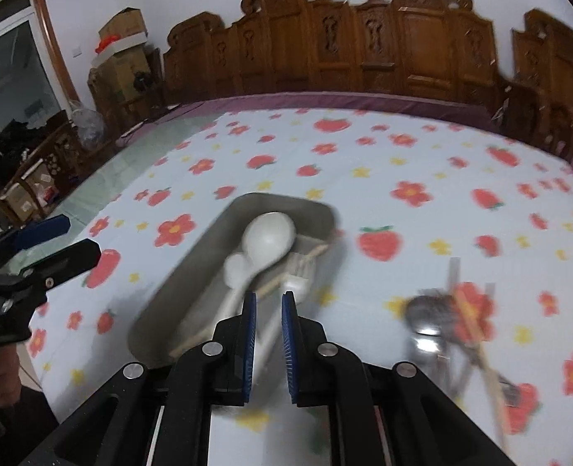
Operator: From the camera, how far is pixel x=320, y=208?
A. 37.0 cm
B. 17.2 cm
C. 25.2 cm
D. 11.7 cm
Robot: C
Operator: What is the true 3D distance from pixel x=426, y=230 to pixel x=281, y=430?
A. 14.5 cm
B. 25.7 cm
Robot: B
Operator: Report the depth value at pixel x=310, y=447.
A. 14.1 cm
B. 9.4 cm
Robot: A
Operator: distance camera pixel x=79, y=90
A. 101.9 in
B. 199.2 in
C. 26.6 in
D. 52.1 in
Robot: D
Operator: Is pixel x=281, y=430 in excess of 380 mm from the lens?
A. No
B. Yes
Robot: A
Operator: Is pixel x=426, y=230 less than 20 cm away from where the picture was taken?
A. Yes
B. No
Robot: B
